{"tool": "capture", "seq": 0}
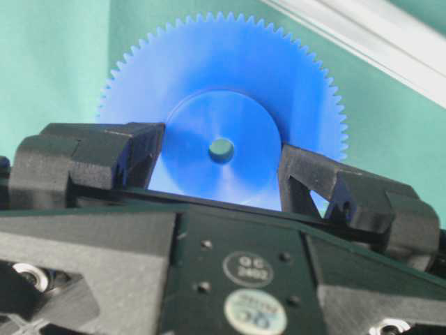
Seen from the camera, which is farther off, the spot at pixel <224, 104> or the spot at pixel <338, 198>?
The spot at pixel <224, 104>.
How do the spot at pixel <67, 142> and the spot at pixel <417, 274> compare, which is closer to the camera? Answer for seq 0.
The spot at pixel <417, 274>.
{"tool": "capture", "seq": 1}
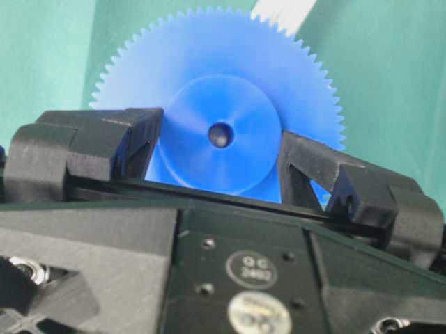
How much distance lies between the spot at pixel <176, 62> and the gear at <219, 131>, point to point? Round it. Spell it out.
Three centimetres.
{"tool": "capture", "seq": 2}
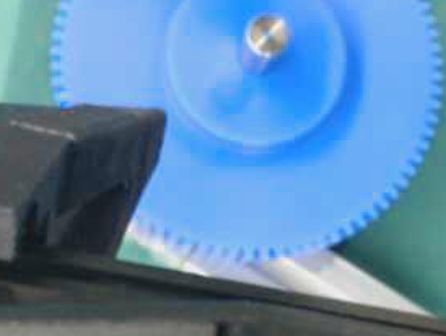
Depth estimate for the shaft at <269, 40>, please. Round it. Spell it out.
Twenty-nine centimetres.
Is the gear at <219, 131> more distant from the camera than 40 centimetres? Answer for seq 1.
No.
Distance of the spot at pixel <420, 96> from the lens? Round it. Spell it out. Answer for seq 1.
Thirty centimetres.
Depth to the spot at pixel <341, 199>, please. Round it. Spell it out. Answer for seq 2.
Thirty-two centimetres.
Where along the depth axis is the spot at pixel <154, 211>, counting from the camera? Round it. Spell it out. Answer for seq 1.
Ten centimetres.
